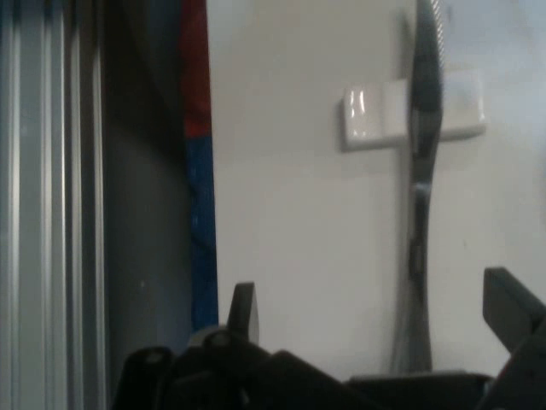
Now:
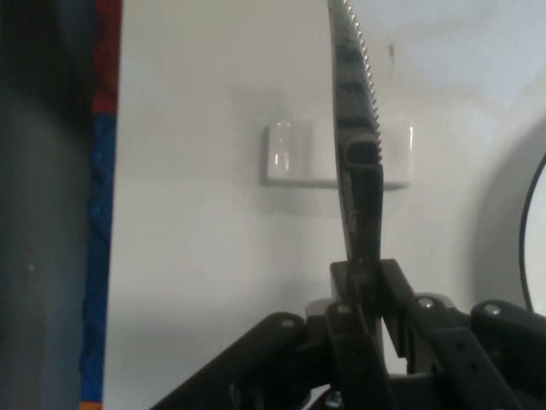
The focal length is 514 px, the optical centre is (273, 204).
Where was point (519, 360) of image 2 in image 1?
out of view
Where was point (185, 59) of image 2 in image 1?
[263, 53]
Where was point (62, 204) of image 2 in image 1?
[164, 224]
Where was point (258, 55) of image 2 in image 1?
[327, 39]
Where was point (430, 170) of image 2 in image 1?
[501, 116]
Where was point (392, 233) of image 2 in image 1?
[471, 180]
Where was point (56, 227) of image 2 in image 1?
[161, 246]
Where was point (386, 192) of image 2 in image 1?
[460, 142]
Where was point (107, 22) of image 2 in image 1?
[190, 56]
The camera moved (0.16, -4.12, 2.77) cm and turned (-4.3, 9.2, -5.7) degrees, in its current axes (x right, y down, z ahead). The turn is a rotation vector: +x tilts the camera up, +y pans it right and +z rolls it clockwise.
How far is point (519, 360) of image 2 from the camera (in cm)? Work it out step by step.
Match in image 1: out of view, so can't triangulate
Depth ≈ 13.0 cm
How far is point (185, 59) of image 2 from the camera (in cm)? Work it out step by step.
Match in image 1: (263, 53)
Lens distortion: small
With the camera's turn undone = (263, 53) rotated by (4.3, -9.2, 5.7) degrees = (196, 3)
Shift in y = 3 − 59 = -56 px
Pixels from centre = 3 − 204 = -201 px
Depth = (focal length × move down − pixels from centre × move ahead) / shift = (514 × (-4.12) − (-201) × 2.77) / (-56) = (-2117.68 − (-556.77)) / (-56) = -1560.91 / (-56) = 27.9 cm
